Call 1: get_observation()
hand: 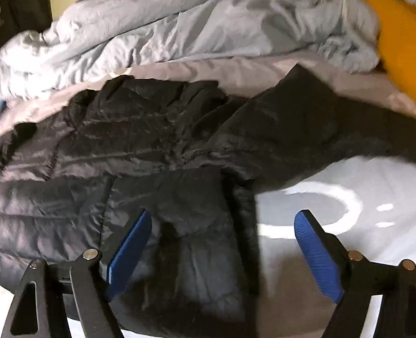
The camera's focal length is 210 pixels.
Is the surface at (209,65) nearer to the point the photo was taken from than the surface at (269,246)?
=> no
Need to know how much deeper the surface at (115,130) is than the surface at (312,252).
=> around 20.7 cm
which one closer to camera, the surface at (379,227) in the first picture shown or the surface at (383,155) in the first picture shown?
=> the surface at (379,227) in the first picture shown
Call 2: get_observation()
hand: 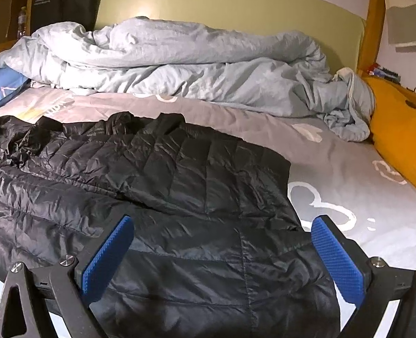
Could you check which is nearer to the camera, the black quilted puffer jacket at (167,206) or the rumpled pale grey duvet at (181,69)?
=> the black quilted puffer jacket
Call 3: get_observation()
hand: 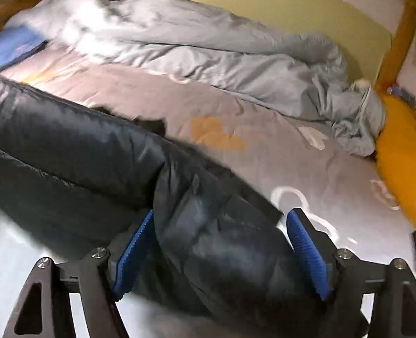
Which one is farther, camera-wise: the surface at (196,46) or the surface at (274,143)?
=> the surface at (196,46)
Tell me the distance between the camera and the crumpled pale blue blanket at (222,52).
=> around 60.4 cm
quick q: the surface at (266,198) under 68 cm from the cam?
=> yes
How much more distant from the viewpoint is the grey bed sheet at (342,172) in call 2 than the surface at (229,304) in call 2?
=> around 26.8 cm
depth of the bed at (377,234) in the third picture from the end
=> around 14.5 cm
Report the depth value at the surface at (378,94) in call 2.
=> around 57.7 cm
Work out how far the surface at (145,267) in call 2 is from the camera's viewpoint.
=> around 15.9 cm
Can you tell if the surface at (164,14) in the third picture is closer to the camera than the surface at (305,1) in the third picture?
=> yes
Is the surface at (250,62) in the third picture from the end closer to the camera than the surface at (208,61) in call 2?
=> yes
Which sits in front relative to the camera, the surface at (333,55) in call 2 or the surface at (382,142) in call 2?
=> the surface at (382,142) in call 2
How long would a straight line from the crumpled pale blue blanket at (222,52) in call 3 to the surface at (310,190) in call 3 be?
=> around 49.9 cm
